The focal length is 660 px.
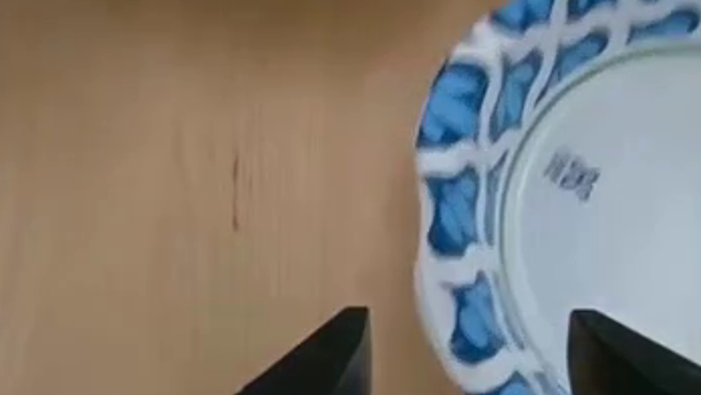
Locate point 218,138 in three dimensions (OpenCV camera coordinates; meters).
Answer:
(-0.044, -0.020, 0.226)

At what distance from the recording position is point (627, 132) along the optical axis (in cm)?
21.2

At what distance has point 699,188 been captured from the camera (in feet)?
0.697

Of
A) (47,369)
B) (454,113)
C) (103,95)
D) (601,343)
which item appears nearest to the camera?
(601,343)

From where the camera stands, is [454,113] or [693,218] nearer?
[454,113]

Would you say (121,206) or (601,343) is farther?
(121,206)

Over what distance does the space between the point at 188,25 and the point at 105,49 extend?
29mm

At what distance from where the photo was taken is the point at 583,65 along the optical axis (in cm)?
20.6

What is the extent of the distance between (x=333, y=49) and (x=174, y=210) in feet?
0.257

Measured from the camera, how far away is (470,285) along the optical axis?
166mm

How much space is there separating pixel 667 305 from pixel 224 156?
6.21 inches

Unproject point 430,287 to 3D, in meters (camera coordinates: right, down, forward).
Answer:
(0.021, 0.023, 0.165)

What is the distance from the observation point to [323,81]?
0.231 metres

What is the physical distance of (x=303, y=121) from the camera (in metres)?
0.228

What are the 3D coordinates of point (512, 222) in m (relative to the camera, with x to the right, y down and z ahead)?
(0.053, 0.008, 0.207)

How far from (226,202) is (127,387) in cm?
6.6

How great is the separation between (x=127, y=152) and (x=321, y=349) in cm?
15.5

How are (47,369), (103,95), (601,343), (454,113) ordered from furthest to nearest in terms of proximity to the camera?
(103,95), (47,369), (454,113), (601,343)

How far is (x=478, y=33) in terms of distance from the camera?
0.572 ft

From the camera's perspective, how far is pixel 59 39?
0.755ft

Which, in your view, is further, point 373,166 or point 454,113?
point 373,166

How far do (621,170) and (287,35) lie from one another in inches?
4.88

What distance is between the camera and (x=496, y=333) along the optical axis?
0.536 ft
